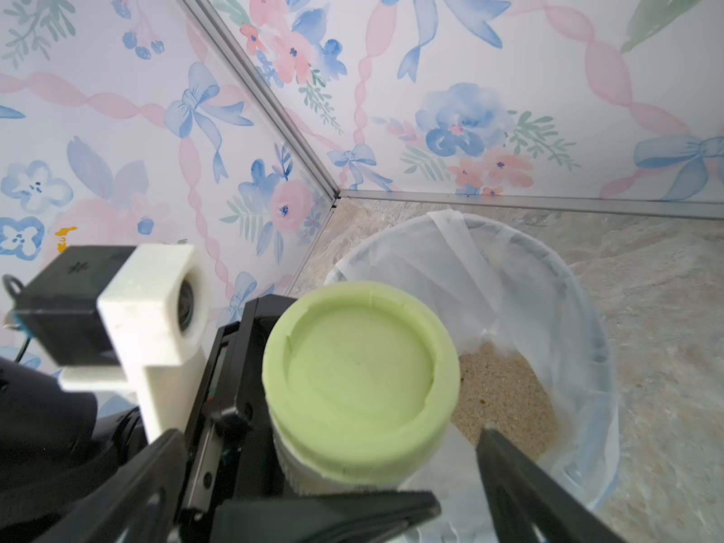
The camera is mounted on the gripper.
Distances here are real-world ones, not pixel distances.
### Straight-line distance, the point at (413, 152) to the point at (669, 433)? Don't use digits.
fifty-three centimetres

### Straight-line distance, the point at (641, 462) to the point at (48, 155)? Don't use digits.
eighty-five centimetres

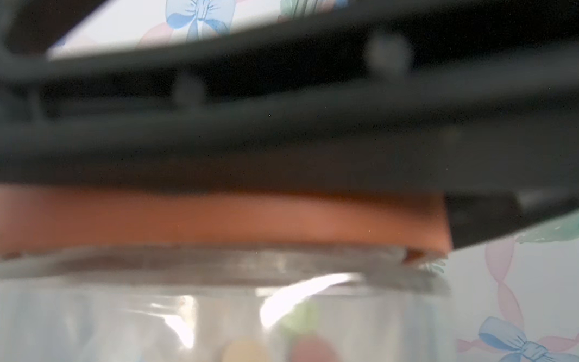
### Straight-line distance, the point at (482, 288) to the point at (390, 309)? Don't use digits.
seventy centimetres

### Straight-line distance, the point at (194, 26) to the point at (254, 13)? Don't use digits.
thirteen centimetres

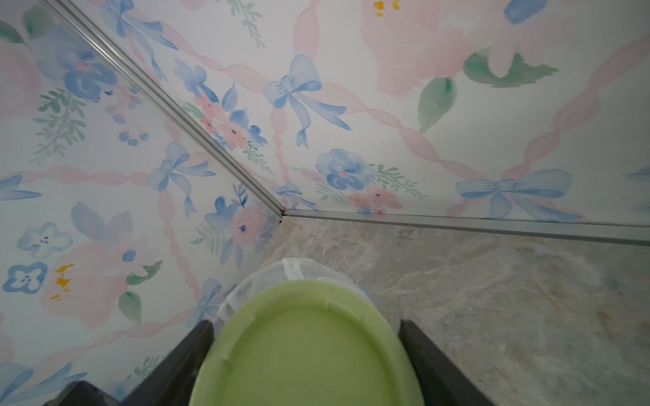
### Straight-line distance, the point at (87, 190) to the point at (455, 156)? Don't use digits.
seventy-nine centimetres

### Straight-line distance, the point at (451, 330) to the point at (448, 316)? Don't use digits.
two centimetres

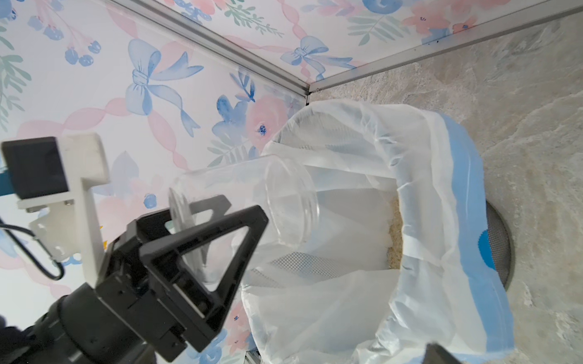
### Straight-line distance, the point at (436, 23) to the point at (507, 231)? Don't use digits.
thirty-three centimetres

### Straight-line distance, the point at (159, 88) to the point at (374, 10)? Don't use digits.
forty-six centimetres

